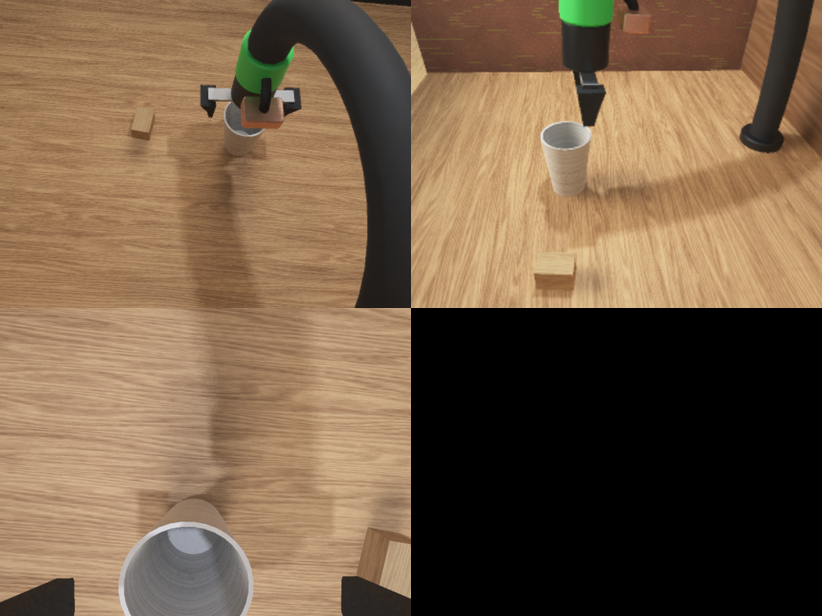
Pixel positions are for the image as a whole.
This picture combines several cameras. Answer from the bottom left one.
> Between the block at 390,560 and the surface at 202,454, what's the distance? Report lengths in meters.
0.197
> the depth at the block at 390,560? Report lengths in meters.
0.256
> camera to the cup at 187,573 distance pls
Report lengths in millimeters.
258
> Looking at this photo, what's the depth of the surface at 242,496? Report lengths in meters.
0.286
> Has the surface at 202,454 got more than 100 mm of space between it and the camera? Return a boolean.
true
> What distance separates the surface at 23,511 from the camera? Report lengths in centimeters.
28.8
